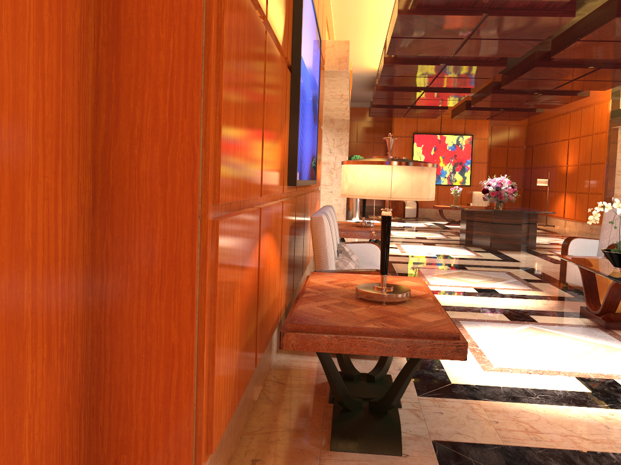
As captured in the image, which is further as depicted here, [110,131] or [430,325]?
[430,325]

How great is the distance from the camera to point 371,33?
10.9 metres

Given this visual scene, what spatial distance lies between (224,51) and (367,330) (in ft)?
3.83

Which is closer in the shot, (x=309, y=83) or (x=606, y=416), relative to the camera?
(x=606, y=416)

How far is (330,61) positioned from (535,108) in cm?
874

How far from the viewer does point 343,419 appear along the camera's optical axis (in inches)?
96.2

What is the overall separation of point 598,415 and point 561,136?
15.7m

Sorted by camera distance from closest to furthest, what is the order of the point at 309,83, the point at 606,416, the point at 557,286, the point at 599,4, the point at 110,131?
the point at 110,131, the point at 606,416, the point at 309,83, the point at 557,286, the point at 599,4

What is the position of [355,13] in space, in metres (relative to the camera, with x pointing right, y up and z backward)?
(0.81, 3.55, -9.61)

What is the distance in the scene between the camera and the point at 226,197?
175 cm

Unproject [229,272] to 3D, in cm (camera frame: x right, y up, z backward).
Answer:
(-28, -21, -185)

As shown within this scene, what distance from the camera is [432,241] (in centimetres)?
1089

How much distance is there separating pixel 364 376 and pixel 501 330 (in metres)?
1.91

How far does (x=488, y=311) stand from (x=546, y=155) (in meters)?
14.6

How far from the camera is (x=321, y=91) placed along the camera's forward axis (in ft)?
21.8

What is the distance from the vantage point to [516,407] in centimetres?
286

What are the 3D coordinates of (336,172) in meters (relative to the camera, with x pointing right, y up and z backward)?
(0.66, 1.00, -13.85)

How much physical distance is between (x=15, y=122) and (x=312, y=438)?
1.86 metres

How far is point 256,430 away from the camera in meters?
2.50

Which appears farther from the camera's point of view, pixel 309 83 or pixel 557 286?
pixel 557 286

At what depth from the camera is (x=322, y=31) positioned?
21.0 ft

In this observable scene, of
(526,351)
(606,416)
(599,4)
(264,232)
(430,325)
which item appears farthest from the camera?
(599,4)

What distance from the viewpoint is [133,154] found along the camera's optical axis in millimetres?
1599
